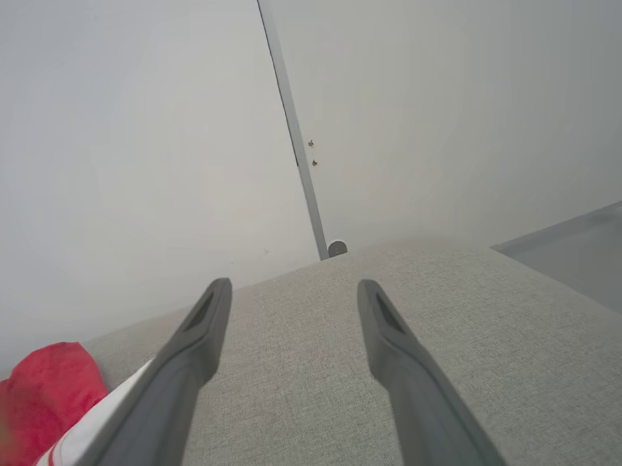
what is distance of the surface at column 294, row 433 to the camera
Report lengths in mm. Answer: approximately 211 mm
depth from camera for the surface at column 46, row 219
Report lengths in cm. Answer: approximately 46.0 cm
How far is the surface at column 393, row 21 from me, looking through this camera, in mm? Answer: approximately 532 mm
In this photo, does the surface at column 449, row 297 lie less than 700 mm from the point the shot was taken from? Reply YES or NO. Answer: YES
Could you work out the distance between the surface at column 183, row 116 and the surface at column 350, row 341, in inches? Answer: approximately 15.9 in
